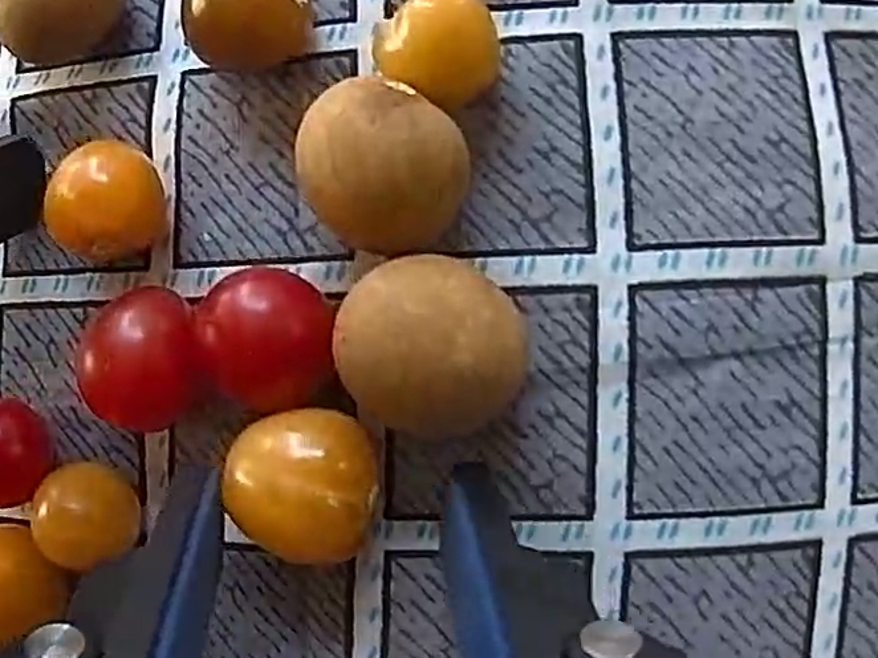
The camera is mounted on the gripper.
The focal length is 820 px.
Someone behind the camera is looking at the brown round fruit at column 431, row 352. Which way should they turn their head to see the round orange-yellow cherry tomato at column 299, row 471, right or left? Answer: Left.
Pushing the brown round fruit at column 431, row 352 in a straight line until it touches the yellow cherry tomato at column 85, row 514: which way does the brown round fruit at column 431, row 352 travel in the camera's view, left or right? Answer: Left.
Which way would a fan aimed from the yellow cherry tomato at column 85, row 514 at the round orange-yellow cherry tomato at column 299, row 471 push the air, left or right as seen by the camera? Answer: Right.
